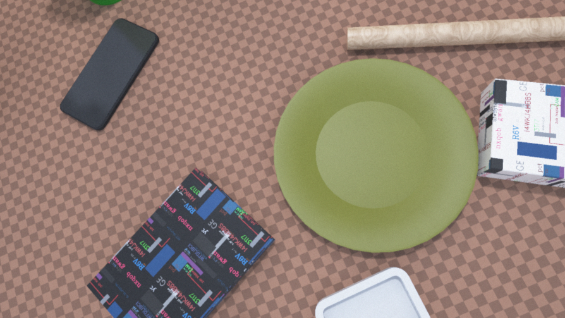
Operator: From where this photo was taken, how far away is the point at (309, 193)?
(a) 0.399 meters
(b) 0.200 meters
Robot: (a)
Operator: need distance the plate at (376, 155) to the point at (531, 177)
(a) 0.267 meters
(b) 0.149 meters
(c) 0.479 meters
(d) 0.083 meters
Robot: (b)
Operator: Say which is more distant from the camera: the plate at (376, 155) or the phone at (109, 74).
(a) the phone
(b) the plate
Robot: (a)
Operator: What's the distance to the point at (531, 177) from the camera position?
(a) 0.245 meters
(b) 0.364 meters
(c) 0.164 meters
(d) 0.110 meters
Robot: (b)
